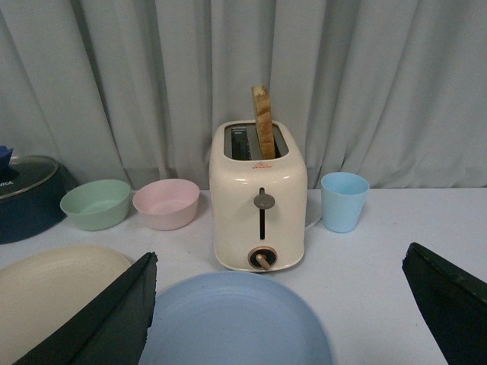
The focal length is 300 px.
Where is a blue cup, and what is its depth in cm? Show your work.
Pixel: (338, 211)
Edge pixels: (345, 172), (345, 232)
Size in pixels = 232 - 172 = 60 px
Actual size ≈ 10.2 cm
Depth = focal length × actual size / size in pixels = 300 × 10.2 / 60 = 51.0 cm
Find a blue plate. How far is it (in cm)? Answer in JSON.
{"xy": [224, 317], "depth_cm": 36.9}
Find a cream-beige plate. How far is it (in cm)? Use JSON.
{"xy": [49, 285], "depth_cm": 42.1}
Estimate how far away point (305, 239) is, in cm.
50.4
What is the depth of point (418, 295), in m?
0.092
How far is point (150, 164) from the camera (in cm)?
61.7
